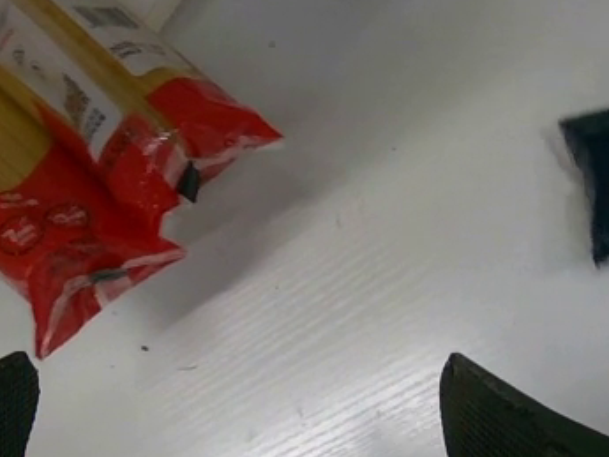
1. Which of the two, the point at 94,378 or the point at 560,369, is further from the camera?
The point at 94,378
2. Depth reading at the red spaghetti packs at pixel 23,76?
34.0 centimeters
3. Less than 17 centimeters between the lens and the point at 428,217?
No
